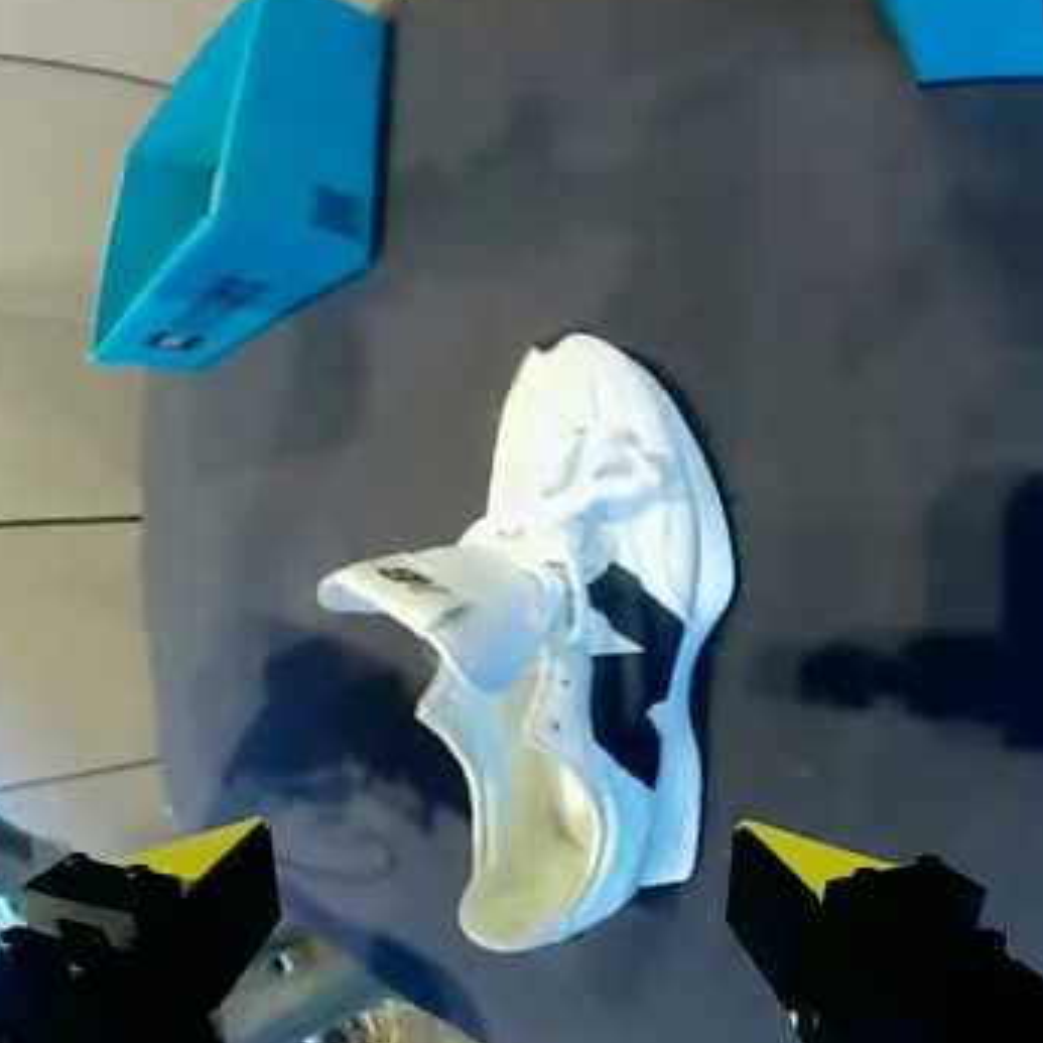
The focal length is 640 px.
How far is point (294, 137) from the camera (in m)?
0.373
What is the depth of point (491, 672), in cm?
20.0
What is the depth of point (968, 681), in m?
0.220
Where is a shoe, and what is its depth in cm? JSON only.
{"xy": [572, 645], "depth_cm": 24.3}
